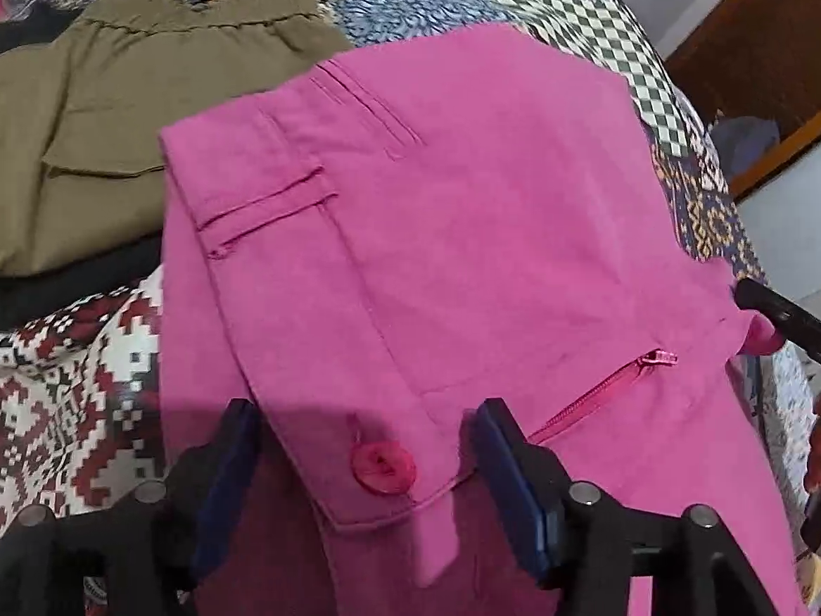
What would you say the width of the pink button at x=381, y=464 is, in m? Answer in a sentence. To fit around the pink button at x=381, y=464, the fingers should spread 0.016 meters.
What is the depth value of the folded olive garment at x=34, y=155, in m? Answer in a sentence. The folded olive garment at x=34, y=155 has a depth from the camera of 0.165 meters.
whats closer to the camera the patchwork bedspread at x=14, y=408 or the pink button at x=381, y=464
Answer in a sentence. The nearer to the camera, of the patchwork bedspread at x=14, y=408 and the pink button at x=381, y=464, is the pink button.
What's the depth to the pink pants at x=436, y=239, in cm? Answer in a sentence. The estimated depth of the pink pants at x=436, y=239 from the camera is 14.6 centimeters.
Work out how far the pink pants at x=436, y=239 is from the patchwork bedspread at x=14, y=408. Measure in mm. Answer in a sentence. Measured point to point, the pink pants at x=436, y=239 and the patchwork bedspread at x=14, y=408 are 218 millimeters apart.
